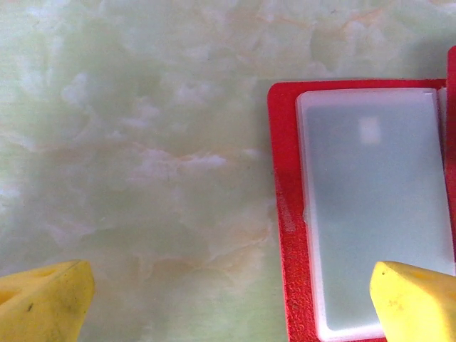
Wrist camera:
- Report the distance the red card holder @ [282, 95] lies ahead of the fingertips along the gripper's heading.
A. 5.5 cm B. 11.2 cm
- A
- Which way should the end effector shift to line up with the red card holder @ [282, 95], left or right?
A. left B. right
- B
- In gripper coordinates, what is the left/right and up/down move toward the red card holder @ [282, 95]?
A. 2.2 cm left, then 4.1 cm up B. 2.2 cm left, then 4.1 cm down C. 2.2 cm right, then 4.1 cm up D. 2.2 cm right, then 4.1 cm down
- C
